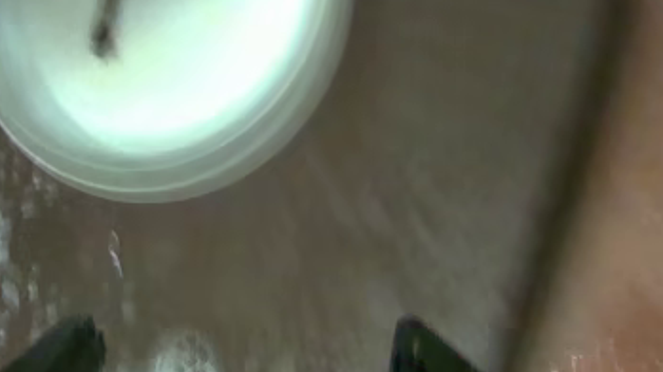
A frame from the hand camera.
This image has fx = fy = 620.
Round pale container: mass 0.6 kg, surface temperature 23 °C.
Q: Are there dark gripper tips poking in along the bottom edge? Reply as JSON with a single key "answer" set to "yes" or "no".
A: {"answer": "yes"}
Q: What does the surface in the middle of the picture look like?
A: It is a dull grey-brown surface with some shiny reflections and pale marks.
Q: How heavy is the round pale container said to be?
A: The round pale container is listed at 0.6 kg.
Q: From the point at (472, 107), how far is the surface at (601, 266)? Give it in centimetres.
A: 8.2
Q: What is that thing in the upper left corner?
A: It is a round, whitish container that looks like a shallow bowl or cup, with a small dark mark inside it.
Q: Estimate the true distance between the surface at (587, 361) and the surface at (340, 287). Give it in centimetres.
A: 10.2
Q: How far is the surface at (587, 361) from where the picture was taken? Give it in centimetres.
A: 27.5
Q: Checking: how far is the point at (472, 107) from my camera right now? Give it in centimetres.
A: 27.9
